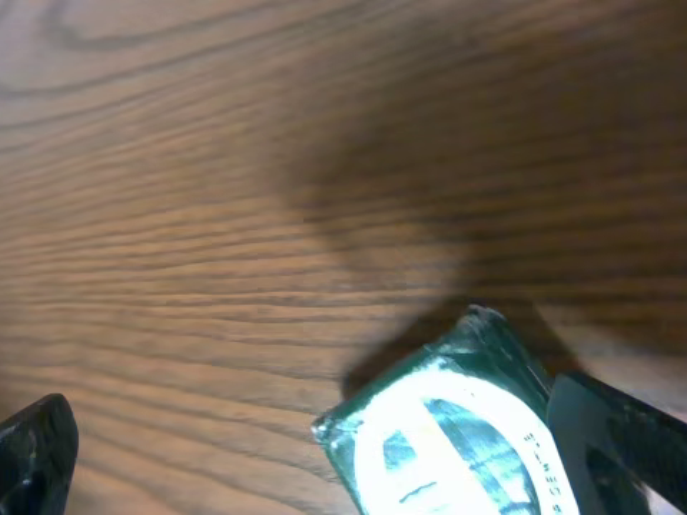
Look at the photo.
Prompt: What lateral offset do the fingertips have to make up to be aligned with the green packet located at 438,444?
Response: Approximately 1.4 in to the right.

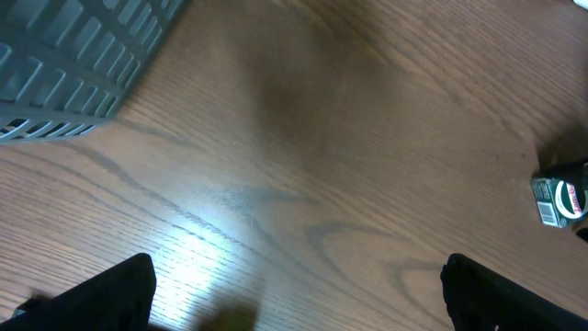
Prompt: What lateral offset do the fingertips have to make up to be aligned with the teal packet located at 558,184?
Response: Approximately 12.2 in to the right.

